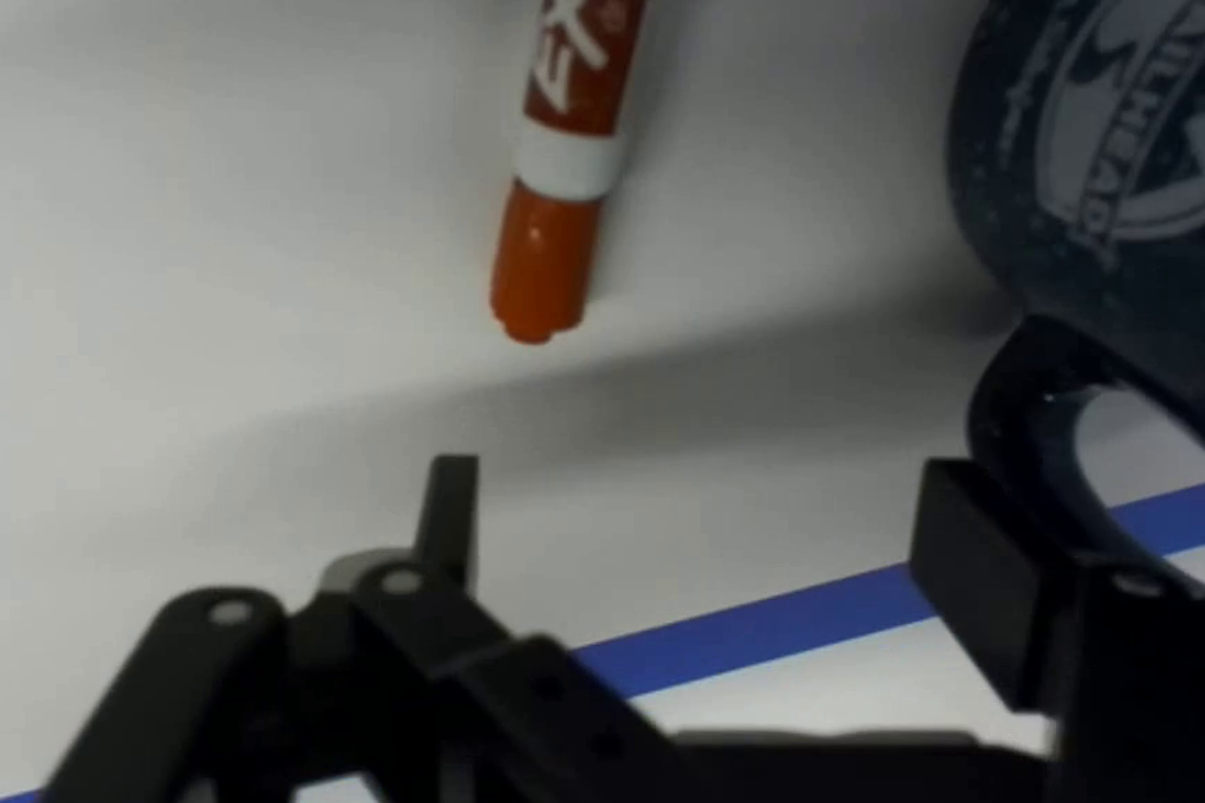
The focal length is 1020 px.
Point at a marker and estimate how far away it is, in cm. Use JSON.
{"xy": [571, 185], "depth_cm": 16.5}
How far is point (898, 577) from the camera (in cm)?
25.6
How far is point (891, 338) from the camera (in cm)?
21.2
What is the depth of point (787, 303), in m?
0.201
